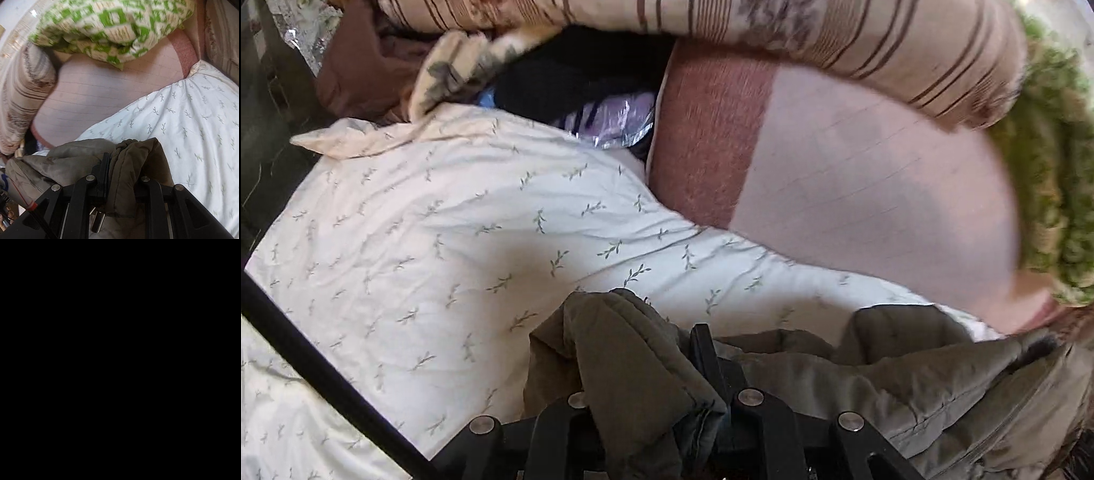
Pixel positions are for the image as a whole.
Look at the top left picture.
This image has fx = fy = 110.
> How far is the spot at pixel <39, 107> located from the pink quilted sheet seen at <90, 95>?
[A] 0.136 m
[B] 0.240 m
B
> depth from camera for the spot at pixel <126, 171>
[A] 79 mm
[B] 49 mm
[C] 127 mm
A
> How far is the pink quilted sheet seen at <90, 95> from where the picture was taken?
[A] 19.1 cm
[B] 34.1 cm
B
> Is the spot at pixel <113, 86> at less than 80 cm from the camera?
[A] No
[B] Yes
B
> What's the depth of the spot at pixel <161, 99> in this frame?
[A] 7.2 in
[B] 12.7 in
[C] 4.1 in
B
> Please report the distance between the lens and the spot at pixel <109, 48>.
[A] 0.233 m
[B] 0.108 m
A
